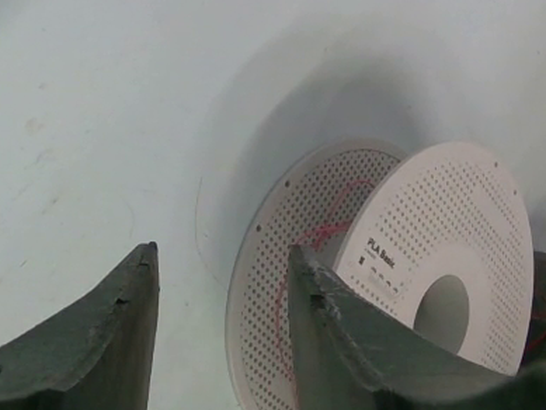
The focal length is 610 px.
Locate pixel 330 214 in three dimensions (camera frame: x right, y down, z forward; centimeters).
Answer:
(3.3, 0.5, 35.9)

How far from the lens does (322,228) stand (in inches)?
13.99

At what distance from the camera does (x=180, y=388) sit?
0.302 metres

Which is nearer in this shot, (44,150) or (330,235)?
(44,150)

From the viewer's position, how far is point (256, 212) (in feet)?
1.059

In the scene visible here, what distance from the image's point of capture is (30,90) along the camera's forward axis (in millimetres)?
232

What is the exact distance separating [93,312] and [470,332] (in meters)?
0.301

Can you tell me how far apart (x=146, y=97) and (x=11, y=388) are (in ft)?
0.715

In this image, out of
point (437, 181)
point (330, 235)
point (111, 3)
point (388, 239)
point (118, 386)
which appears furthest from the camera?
point (330, 235)

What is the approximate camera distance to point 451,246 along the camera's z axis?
32.9cm

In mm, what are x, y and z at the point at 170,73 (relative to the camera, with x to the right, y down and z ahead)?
(-48, -61, 276)

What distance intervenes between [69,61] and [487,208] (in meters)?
0.238

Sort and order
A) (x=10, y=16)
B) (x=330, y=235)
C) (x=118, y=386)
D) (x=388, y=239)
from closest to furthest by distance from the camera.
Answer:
(x=118, y=386), (x=10, y=16), (x=388, y=239), (x=330, y=235)

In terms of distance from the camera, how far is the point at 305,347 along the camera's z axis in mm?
114

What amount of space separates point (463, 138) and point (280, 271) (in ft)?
0.647

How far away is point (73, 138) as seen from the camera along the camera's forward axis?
0.812 feet

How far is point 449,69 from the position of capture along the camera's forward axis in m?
0.430

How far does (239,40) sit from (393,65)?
0.126 meters

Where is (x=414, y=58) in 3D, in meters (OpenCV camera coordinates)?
(0.092, -0.096, 0.400)

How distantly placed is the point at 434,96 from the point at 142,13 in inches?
9.08

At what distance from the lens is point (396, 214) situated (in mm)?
295

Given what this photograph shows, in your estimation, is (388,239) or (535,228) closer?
(388,239)

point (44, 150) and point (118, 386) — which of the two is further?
point (44, 150)
